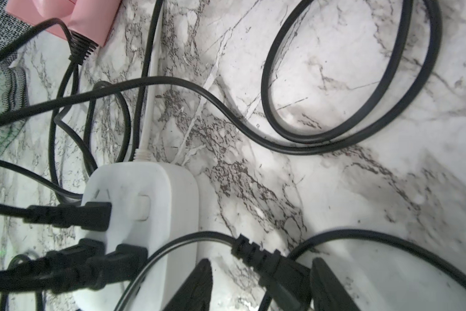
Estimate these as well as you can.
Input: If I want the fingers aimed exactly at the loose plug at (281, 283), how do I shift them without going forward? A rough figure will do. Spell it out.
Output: right eight millimetres, down one millimetre
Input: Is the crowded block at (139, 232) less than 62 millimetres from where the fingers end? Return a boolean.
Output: false
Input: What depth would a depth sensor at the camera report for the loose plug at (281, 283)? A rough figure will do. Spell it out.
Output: ninety-two millimetres
